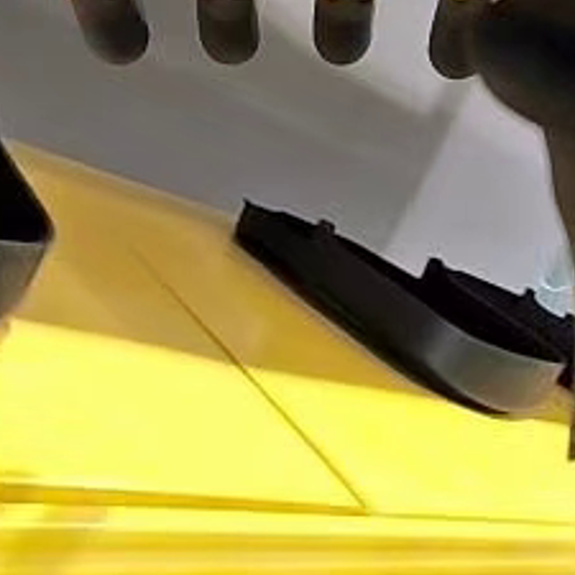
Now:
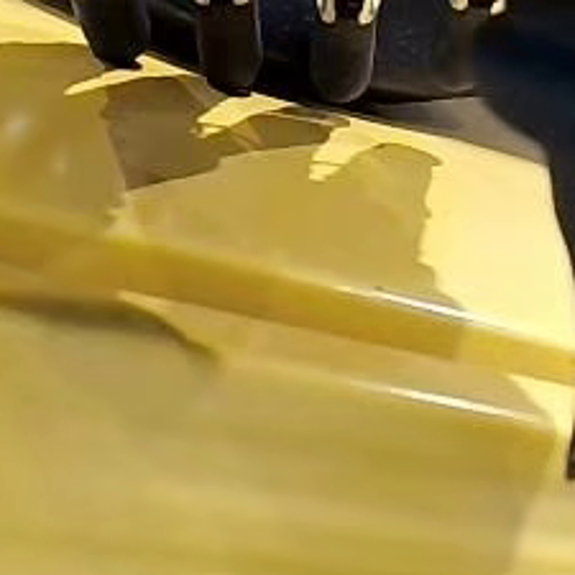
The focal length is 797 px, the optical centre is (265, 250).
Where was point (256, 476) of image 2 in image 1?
out of view
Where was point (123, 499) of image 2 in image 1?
out of view
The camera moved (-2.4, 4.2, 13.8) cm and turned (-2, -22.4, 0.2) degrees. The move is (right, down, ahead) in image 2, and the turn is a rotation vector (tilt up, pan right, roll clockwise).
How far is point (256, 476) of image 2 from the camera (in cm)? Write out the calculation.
Same point in image 1: out of view, so can't triangulate
Depth ≈ 7.1 cm
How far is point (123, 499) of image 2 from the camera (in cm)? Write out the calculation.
Same point in image 1: out of view, so can't triangulate
Depth ≈ 6.9 cm
